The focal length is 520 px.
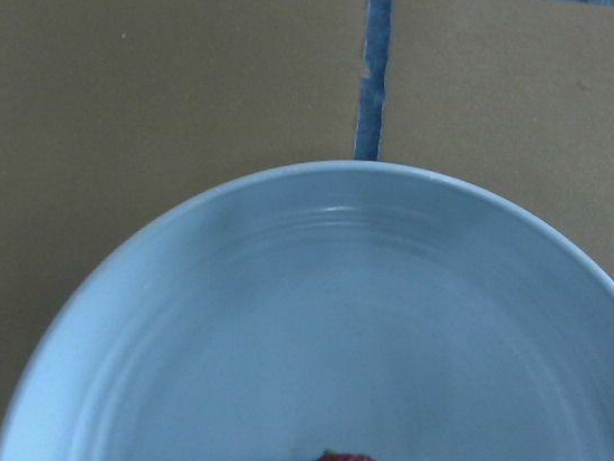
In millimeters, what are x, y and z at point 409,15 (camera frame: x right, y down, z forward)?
(40, -85, 202)

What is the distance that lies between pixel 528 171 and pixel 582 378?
0.074 metres

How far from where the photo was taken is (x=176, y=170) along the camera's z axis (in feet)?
0.631

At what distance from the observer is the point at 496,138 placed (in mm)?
194

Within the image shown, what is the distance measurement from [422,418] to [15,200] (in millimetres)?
165

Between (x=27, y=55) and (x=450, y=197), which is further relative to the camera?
(x=27, y=55)

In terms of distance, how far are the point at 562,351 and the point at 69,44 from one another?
21.4cm

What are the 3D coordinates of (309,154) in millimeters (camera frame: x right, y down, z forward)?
(1, -28, 193)

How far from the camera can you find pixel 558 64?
199 millimetres

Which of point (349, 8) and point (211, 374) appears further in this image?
point (349, 8)

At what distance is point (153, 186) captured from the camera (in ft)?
0.627

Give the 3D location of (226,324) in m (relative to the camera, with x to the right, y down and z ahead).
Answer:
(-0.028, 0.033, 0.180)

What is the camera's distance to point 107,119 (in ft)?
0.641

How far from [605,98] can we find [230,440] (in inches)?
7.29

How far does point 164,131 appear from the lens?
195mm

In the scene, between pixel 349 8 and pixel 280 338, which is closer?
pixel 280 338

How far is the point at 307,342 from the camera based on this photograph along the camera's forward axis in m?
0.179

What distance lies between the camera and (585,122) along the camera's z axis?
19.5cm

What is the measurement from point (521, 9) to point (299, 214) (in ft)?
0.403

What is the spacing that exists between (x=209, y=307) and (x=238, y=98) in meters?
0.080

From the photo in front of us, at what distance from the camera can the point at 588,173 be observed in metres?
0.192
